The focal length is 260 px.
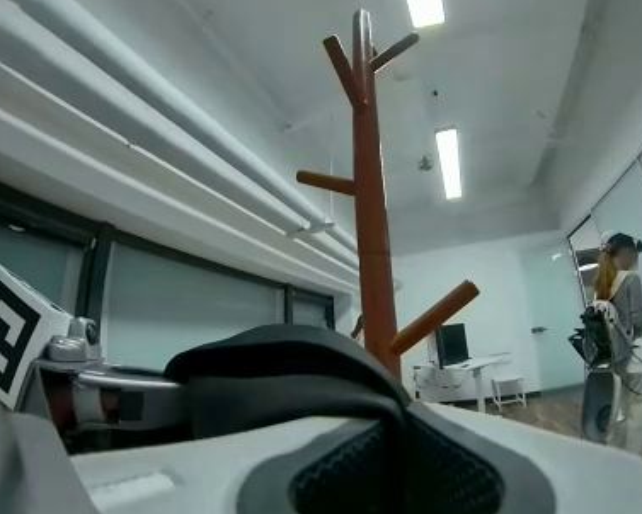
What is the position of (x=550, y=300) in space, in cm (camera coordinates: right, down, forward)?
(334.6, 60.9, 277.6)

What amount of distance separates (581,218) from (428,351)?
2903 mm

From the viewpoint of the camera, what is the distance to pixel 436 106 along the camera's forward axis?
7.869ft

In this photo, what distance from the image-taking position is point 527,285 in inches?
119.95

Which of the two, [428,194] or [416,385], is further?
[428,194]

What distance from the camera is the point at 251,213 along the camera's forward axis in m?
1.90

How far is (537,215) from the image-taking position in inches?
127.44

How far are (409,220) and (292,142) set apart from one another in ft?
8.62

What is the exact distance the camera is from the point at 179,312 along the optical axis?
1.79 meters

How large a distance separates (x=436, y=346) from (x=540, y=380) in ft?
6.33

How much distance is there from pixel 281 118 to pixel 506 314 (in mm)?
3914

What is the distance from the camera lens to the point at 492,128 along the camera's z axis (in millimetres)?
2535

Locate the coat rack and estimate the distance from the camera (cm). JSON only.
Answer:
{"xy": [373, 191], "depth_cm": 26.5}

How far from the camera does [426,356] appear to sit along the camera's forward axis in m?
3.52

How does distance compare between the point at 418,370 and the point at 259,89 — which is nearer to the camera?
the point at 259,89

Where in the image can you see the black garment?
(288, 361)

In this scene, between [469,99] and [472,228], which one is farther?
[472,228]

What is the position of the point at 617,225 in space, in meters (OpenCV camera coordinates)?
(3.084, -0.440, 1.594)

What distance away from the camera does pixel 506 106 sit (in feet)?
7.20
